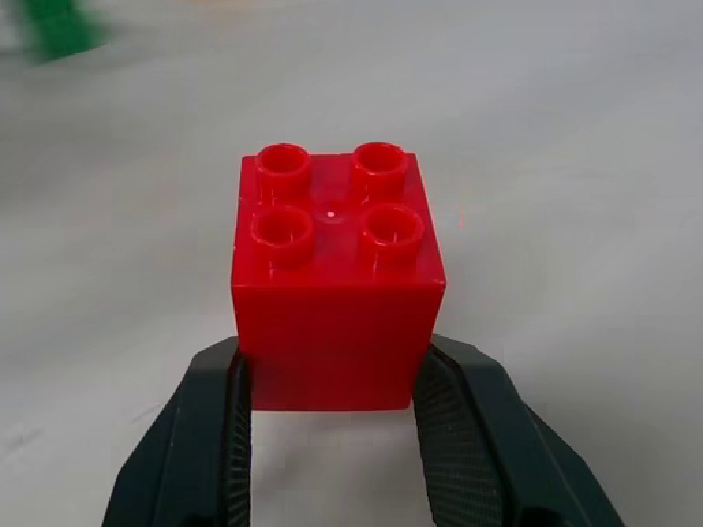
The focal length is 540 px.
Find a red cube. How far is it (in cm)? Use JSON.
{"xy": [337, 290], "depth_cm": 7.7}
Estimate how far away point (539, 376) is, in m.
0.111
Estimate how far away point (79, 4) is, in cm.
24.1
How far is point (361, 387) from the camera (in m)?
0.092
